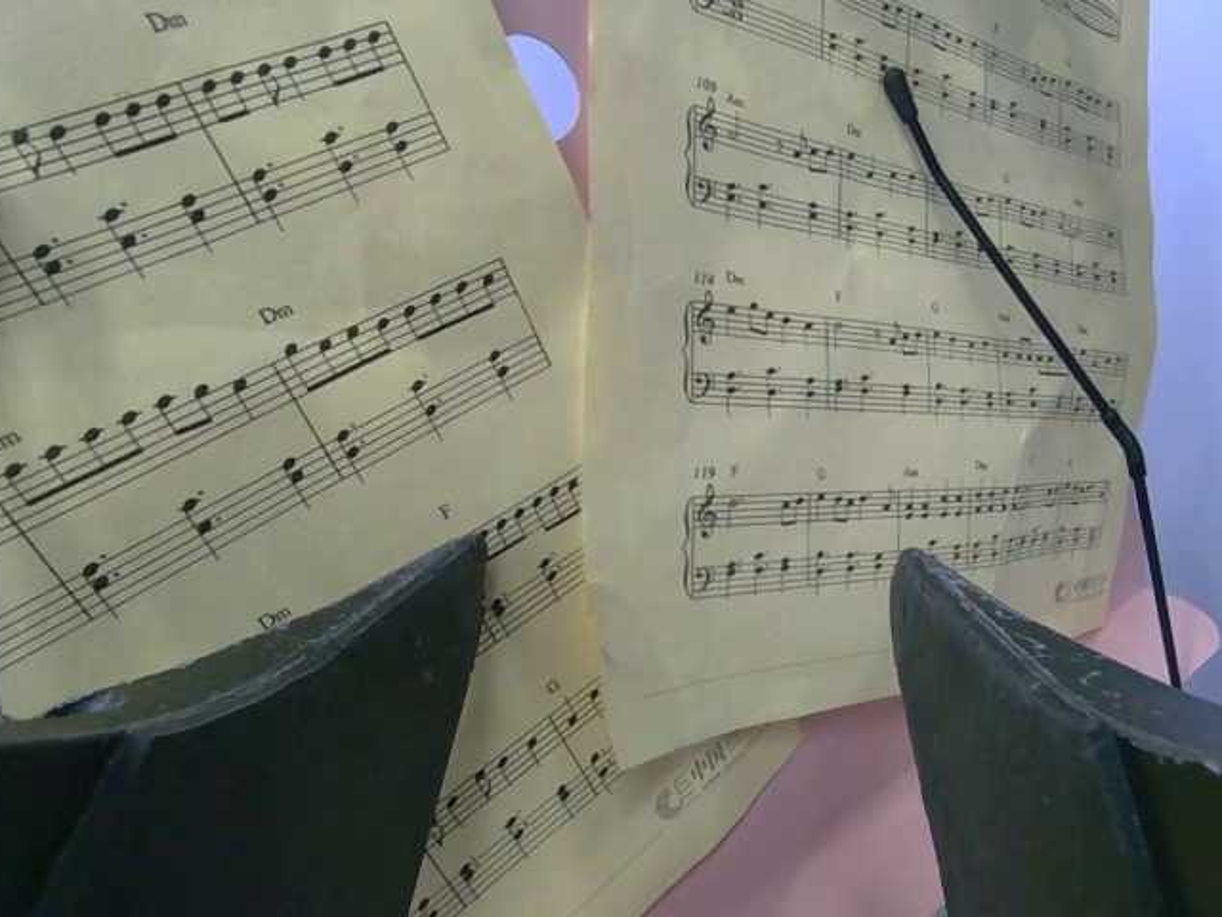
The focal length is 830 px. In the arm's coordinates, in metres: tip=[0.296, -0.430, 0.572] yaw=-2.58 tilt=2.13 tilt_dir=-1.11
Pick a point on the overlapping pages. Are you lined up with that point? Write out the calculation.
Overlapping pages: pixel (865, 346)
Where the gripper would land if it went straight down: (743, 892)
Gap right in the image: about 0.045 m
Gap up in the image: about 0.065 m
Image right, in the arm's axes = (cos(yaw), sin(yaw)) = (cos(-2.58), sin(-2.58)) = (-0.846, -0.533)
Image up, in the arm's axes = (-sin(yaw), cos(yaw)) = (0.533, -0.846)
Move = gap right * image right + gap up * image up = 0.045 * (-0.846, -0.533) + 0.065 * (0.533, -0.846) = (-0.003, -0.079) m
New position = tip + move = (0.296, -0.430) + (-0.003, -0.079) = (0.293, -0.509) m
Length of the move = sqrt((-0.003)^2 + (-0.079)^2) = 0.079 m
Lined up (within 0.02 m)? 0.079 >= 0.02, so no
